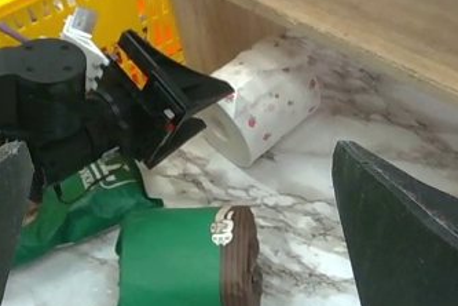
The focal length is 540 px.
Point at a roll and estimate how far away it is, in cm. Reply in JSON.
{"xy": [271, 77], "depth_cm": 58.3}
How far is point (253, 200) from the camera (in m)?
0.603
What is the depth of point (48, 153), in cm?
43.4
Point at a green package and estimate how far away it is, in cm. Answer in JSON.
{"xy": [189, 259], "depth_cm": 45.1}
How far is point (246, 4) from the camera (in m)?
0.521
